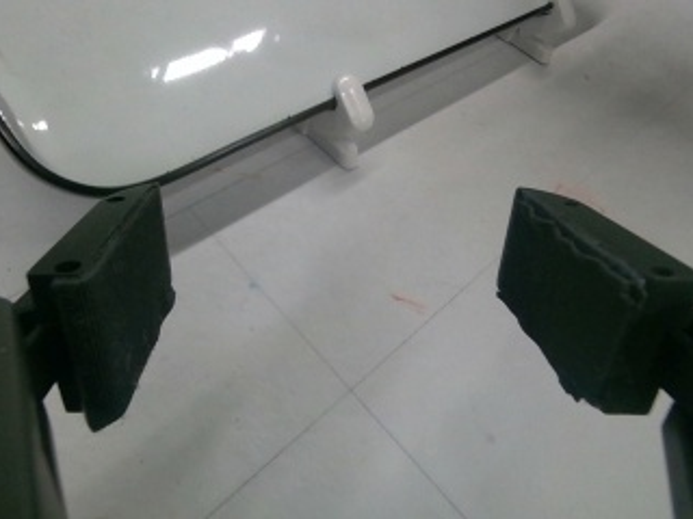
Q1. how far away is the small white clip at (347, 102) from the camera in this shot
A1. about 18.4 cm

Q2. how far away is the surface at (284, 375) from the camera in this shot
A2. about 15.0 cm

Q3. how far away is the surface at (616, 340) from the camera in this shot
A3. about 8.0 cm

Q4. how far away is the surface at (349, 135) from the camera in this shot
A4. about 19.5 cm

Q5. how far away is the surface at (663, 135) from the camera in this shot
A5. about 28.4 cm

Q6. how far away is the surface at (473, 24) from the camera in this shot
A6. about 23.6 cm

